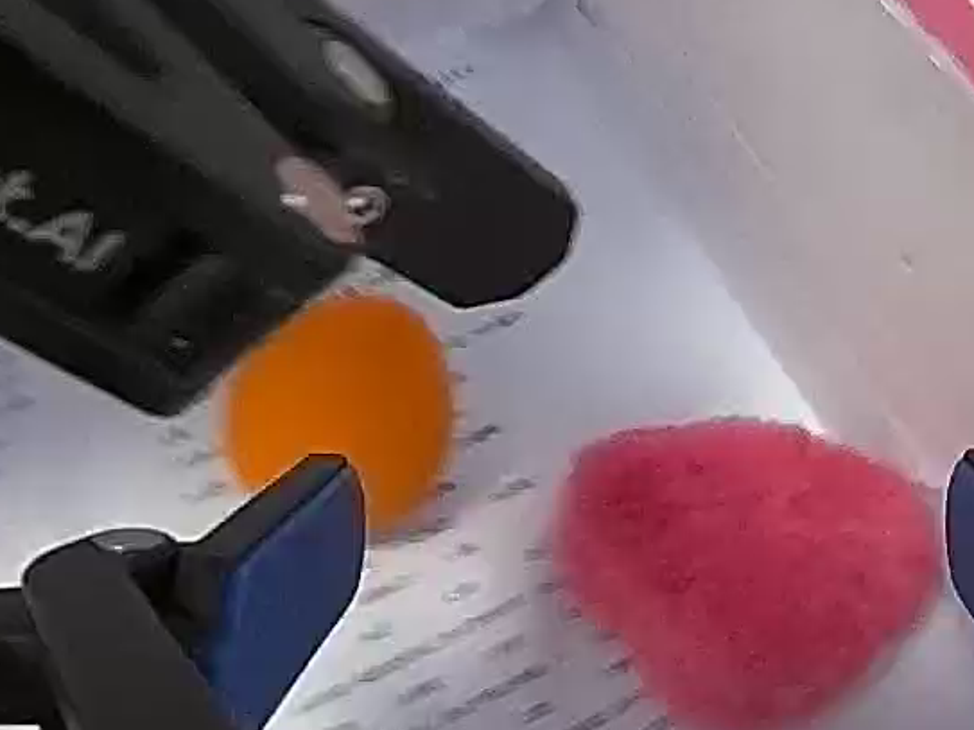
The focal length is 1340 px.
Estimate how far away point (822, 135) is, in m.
0.23
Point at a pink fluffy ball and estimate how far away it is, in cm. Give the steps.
Location: (752, 560)
Endpoints: (624, 432), (867, 675)
Size in pixels = √((867 - 624)² + (675 - 432)²) = 344 px
True size ≈ 6.0 cm
Depth = focal length × true size / size in pixels = 1340 × 6.0 / 344 = 23.4 cm
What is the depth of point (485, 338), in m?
0.27
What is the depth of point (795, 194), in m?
0.25
